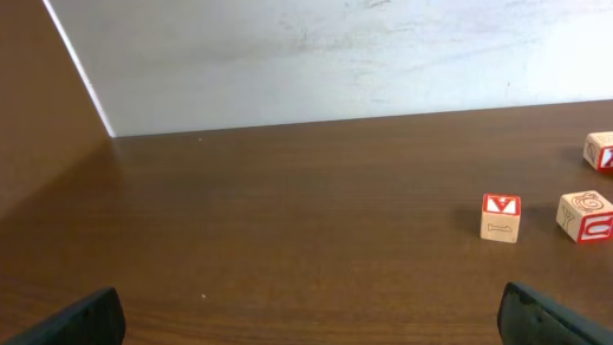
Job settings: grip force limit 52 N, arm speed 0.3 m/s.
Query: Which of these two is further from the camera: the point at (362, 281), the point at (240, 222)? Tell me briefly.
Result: Farther: the point at (240, 222)
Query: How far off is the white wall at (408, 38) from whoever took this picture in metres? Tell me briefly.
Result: About 0.551 m from the camera.
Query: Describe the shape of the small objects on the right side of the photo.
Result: They are small cube-like blocks.
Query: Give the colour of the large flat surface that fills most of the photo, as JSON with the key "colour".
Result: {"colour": "brown"}
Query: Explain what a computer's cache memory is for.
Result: Cache memory keeps frequently used data close to the processor so it can be reached quickly.
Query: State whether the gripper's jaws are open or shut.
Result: The gripper's jaws are open.
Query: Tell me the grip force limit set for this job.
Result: The grip force limit is 52 N.
